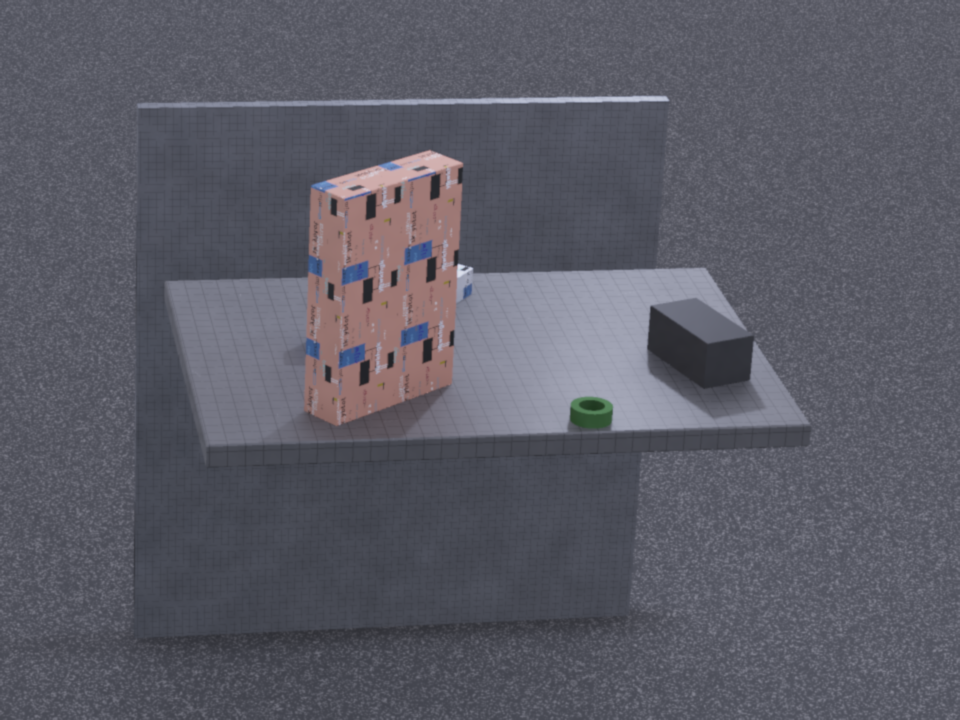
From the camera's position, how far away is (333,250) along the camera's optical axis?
364.2cm

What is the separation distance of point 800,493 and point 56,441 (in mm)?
1250

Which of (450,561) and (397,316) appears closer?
(397,316)

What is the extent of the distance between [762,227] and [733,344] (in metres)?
2.511

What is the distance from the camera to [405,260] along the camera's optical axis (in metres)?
3.716

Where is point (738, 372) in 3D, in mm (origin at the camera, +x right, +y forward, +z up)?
(322, 3893, -16)

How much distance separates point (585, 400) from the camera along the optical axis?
3780mm

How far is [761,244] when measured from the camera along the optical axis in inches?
246.77

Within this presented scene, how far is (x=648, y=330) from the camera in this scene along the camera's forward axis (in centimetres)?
397.0

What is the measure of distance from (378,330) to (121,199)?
268.4 centimetres

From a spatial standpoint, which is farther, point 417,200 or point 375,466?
point 375,466

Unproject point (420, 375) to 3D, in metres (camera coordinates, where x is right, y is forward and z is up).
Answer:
(-0.072, 3.802, -0.019)

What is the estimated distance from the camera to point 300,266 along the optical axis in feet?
14.623

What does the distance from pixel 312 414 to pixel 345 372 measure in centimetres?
7.9

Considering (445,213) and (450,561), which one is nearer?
(445,213)

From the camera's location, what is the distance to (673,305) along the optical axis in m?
3.959

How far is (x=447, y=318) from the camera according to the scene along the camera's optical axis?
3805mm
